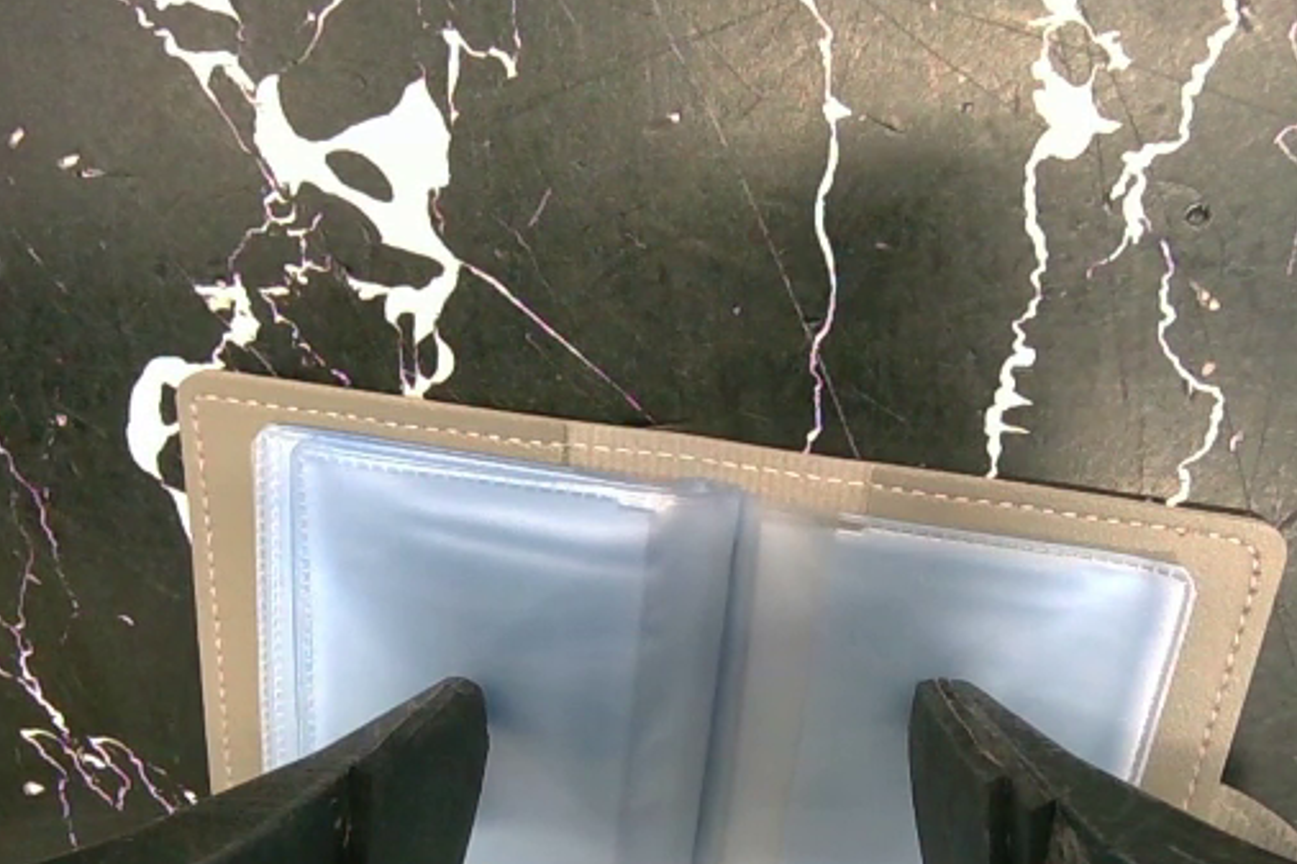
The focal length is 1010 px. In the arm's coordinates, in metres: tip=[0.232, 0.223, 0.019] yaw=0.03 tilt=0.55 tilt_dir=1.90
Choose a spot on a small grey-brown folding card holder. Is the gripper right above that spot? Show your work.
Small grey-brown folding card holder: pixel (701, 624)
Where the gripper would land: (705, 673)
Offset right in the picture ≈ -0.001 m
Offset up in the picture ≈ 0.008 m
Picture right, in the arm's axes = (cos(yaw), sin(yaw)) = (cos(0.03), sin(0.03)) = (1.000, 0.030)
Picture up, in the arm's axes = (-sin(yaw), cos(yaw)) = (-0.030, 1.000)
Move = offset right * picture right + offset up * picture up = -0.001 * (1.000, 0.030) + 0.008 * (-0.030, 1.000) = (-0.001, 0.008) m
Goal = tip + move = (0.232, 0.223) + (-0.001, 0.008) = (0.231, 0.231) m
Distance to move = sqrt((-0.001)^2 + 0.008^2) = 0.008 m
Lined up (within 0.02 m)? 0.008 < 0.02, so yes
